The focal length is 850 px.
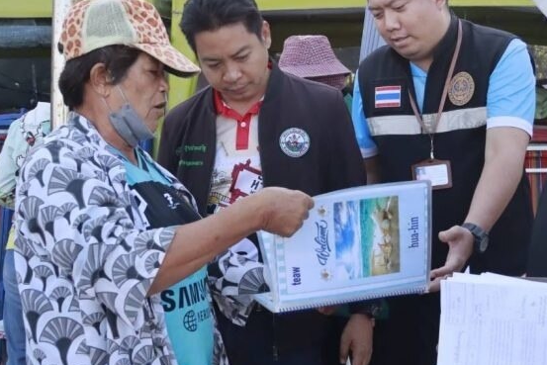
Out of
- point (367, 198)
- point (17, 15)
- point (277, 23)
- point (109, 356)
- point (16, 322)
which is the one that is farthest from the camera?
point (277, 23)

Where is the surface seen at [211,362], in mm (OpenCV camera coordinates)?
(-160, 463, 2199)

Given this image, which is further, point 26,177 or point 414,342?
point 414,342

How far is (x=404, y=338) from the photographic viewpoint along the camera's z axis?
9.33 feet

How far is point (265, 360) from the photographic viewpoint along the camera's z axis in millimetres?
2576

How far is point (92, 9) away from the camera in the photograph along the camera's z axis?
2.03m

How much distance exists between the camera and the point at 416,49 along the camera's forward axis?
2776 millimetres

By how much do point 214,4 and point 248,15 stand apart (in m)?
0.11

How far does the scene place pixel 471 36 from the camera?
2807 millimetres

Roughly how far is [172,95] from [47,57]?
3471 mm

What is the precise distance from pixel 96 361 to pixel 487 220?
1.26m

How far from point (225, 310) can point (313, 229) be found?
507 mm

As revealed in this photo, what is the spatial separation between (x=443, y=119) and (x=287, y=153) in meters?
0.56

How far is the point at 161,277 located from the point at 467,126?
1332mm

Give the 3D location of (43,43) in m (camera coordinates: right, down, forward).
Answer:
(-1.62, -0.98, 6.01)

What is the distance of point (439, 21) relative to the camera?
2.77 meters

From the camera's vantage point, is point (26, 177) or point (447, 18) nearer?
point (26, 177)

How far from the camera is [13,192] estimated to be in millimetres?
4621

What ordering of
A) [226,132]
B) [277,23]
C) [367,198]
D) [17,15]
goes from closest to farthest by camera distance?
[367,198]
[226,132]
[17,15]
[277,23]

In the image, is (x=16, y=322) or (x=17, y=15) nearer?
(x=16, y=322)

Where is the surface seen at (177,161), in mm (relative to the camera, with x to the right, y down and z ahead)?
(-307, -67, 2733)

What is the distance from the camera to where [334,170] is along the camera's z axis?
2.67 m

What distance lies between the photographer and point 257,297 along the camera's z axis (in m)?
2.32
